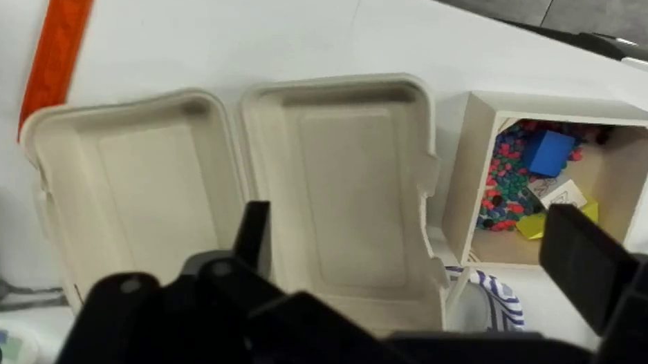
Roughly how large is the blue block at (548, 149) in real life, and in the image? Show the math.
True size ≈ 3.6 cm
Endpoints: (540, 174), (554, 132)
Size in the image = √((554 − 540)² + (174 − 132)²) = 44 px
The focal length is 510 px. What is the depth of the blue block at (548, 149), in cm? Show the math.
Depth = focal length × true size / size in the image = 510 × 3.6 / 44 = 41.7 cm
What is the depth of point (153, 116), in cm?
40.9
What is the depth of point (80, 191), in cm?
42.8
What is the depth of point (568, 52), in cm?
40.7
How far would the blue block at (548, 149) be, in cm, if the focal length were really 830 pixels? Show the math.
Depth = focal length × true size / size in the image = 830 × 3.6 / 44 = 67.9 cm
